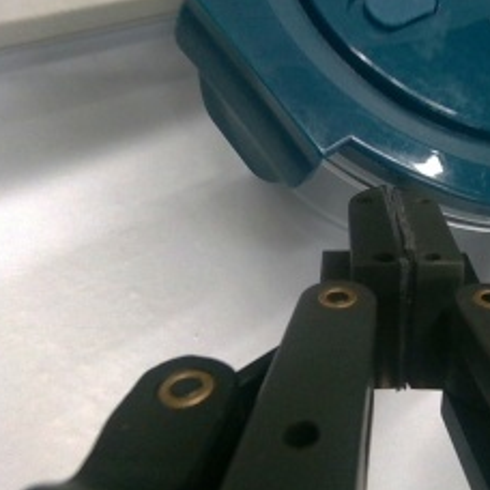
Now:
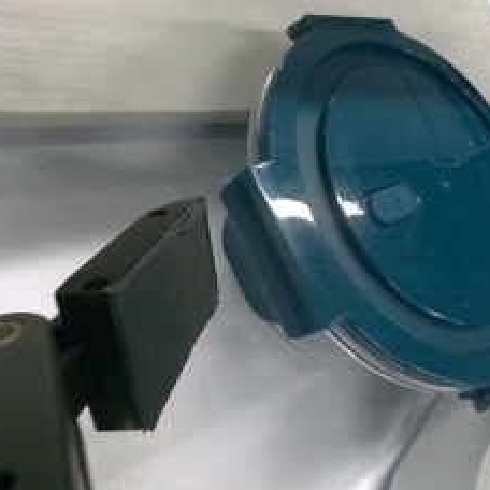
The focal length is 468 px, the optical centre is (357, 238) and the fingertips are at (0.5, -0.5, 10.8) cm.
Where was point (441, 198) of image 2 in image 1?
out of view
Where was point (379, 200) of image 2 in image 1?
[378, 0]
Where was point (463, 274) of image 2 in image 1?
out of view
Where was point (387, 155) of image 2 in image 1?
out of view
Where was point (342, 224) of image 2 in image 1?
[327, 33]
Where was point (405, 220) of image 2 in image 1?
[420, 19]
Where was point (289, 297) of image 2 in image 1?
[274, 134]
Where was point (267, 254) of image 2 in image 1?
[236, 87]
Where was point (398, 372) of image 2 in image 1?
[447, 207]
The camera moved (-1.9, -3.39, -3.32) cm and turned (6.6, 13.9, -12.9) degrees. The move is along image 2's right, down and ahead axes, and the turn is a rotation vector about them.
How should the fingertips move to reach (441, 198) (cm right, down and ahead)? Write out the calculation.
In image 1: out of view, so can't triangulate
Estimated depth ≈ 17.6 cm
Right of the camera = (x − centre x) × depth ÷ focal length = (441 − 357) × 17.6 ÷ 468 = 3.2 cm
Down from the camera = (y − centre y) × depth ÷ focal length = (198 − 238) × 17.6 ÷ 468 = -1.5 cm
Offset = (right, down, depth) − fingertips = (3.2, -1.5, 17.6) − (0.5, -0.5, 10.8) = (2.7, -1.0, 6.8) cm
Between the fingers? no
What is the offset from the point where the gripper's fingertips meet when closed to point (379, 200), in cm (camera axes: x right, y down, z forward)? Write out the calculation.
In image 1: (378, 0)
Lens distortion: small
Corrected for the turn = (378, 0) rotated by (-6.6, -13.9, 12.9) degrees = (311, 61)
Parallax in y = 61 − 200 = -139 px
Pixels from centre = 61 − 238 = -177 px
Depth = (focal length × move down − pixels from centre × move ahead) ÷ parallax = (468 × (-3.39) − (-177) × (-3.32)) ÷ (-139) = (-1586.52 − 587.64) ÷ (-139) = -2174.16 ÷ (-139) = 15.6 cm
Right of the camera = (x − centre x) × depth ÷ focal length = (379 − 357) × 15.6 ÷ 468 = 0.7 cm
Down from the camera = (y − centre y) × depth ÷ focal length = (200 − 238) × 15.6 ÷ 468 = -1.3 cm
Offset = (right, down, depth) − fingertips = (0.7, -1.3, 15.6) − (0.5, -0.5, 10.8) = (0.2, -0.8, 4.8) cm
Between the fingers? no
